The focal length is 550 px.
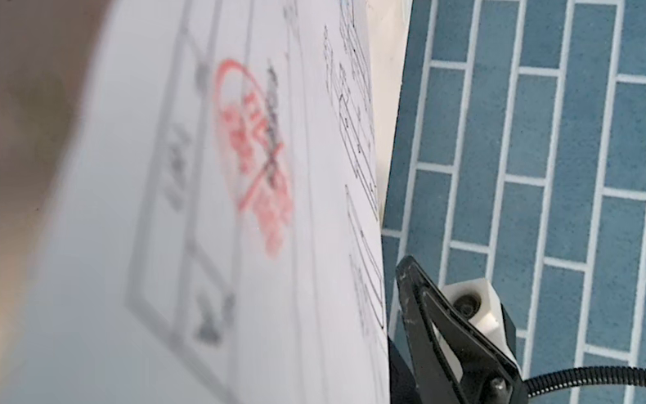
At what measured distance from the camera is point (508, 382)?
216mm

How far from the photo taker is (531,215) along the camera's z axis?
47.6cm

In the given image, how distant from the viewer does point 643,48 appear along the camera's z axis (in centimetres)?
44.1

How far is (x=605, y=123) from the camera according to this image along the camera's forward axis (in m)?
0.453

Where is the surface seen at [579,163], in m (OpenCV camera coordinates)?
(0.227, -0.031, 0.461)

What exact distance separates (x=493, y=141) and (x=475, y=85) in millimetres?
52

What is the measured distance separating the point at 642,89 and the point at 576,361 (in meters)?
0.226

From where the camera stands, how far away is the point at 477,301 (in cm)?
28.0

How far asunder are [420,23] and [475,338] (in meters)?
0.361

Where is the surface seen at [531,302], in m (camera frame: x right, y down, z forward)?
(0.186, 0.082, 0.476)

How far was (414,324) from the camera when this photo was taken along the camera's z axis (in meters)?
0.201

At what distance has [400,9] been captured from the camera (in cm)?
41.0

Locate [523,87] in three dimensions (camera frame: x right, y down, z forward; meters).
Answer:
(0.184, -0.097, 0.478)

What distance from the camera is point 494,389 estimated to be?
0.698 ft

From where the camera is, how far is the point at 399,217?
0.520 meters
